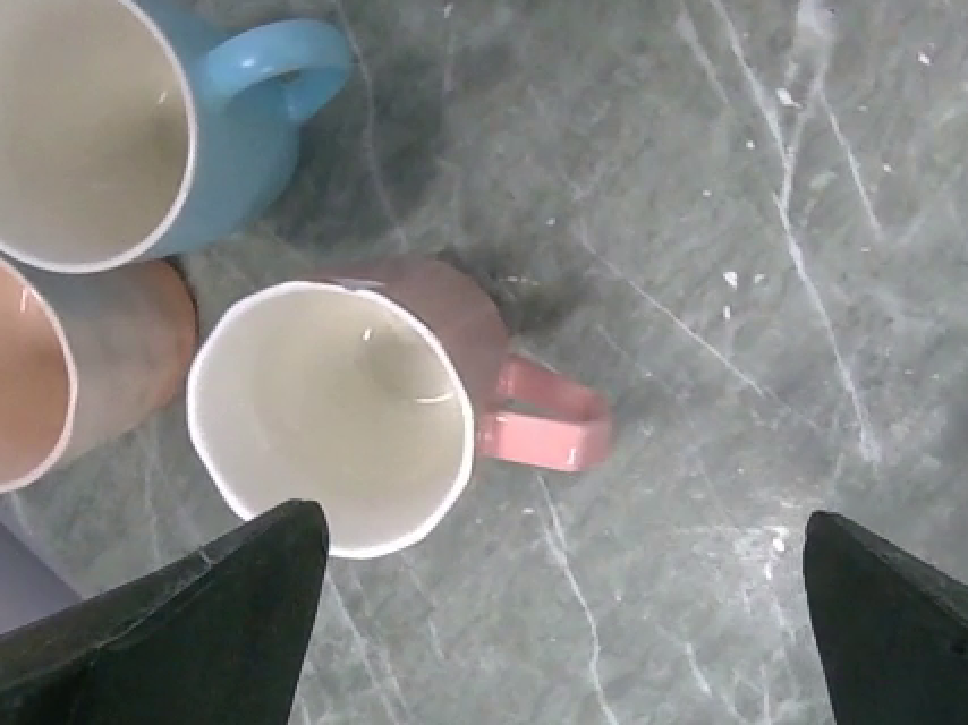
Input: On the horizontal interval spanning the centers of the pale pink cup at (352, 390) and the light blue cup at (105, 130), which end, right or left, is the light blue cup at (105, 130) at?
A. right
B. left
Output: B.
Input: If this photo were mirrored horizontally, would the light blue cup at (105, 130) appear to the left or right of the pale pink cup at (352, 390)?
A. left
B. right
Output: B.
